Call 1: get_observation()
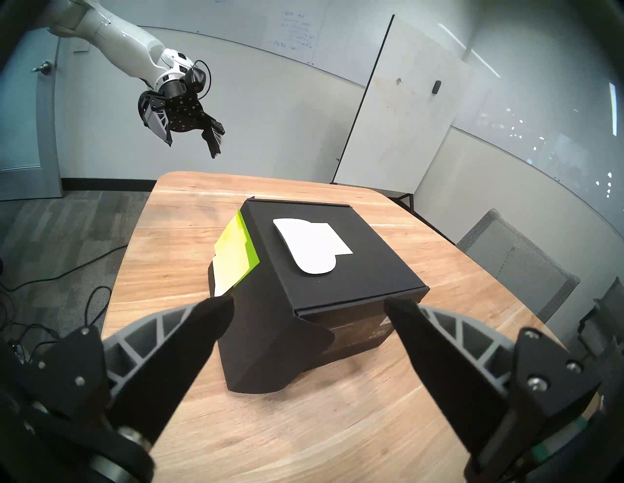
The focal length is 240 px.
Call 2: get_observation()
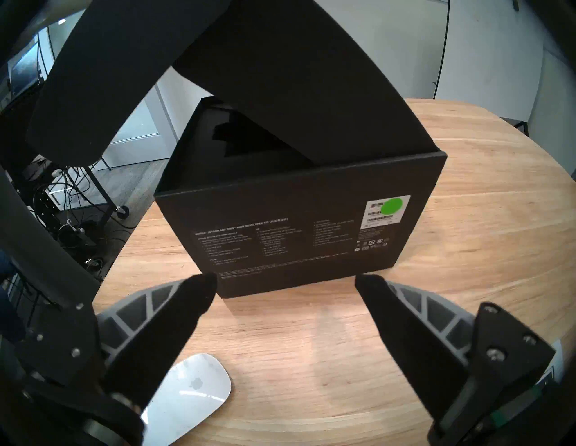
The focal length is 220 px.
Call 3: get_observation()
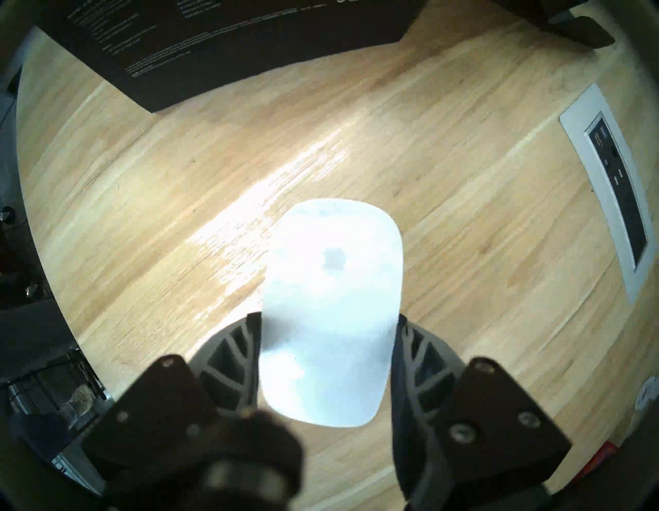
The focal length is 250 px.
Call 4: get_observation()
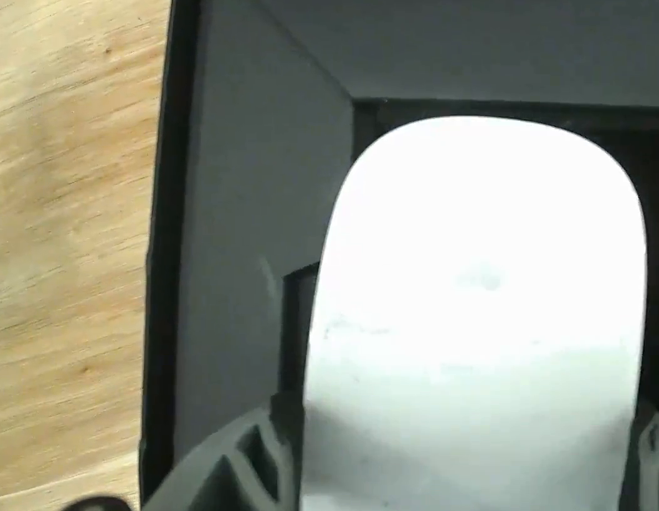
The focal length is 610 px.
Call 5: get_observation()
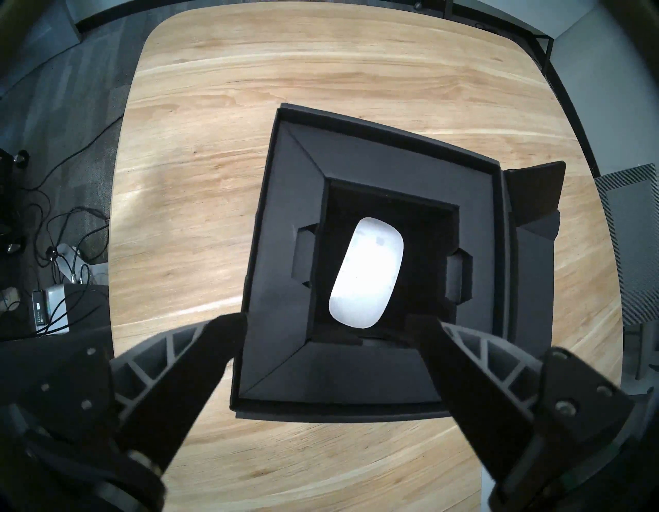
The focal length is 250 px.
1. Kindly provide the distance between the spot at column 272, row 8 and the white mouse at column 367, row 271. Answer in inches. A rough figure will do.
19 inches.
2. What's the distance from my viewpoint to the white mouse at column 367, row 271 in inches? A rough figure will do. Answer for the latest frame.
9 inches.
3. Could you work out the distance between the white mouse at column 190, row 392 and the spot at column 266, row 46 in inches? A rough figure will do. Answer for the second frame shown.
10 inches.
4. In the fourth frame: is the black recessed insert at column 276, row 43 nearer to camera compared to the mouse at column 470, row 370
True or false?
False.
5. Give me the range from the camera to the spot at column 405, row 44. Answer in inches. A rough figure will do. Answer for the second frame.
58 inches.
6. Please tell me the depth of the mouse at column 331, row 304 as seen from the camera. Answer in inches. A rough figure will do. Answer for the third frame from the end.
4 inches.
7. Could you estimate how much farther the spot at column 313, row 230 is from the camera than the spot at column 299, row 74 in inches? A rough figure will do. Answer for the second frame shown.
3 inches.
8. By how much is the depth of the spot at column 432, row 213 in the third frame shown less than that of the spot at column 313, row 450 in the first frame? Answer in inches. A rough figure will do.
2 inches.
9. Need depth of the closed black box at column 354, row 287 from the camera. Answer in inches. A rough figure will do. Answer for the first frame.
11 inches.
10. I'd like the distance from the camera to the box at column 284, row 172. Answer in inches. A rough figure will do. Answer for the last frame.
7 inches.
